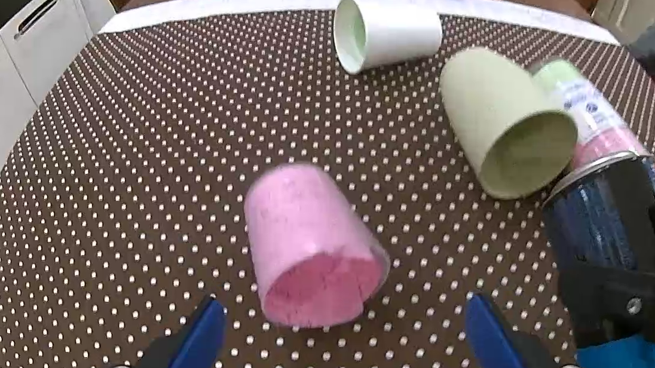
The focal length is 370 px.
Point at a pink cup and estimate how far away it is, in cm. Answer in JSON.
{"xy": [318, 263], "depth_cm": 16.4}
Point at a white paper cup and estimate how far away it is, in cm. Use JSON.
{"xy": [372, 33], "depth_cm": 28.5}
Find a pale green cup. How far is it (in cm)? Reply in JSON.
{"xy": [518, 138], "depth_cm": 25.6}
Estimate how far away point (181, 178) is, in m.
0.259
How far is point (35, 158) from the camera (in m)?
0.271
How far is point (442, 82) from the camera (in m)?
0.271
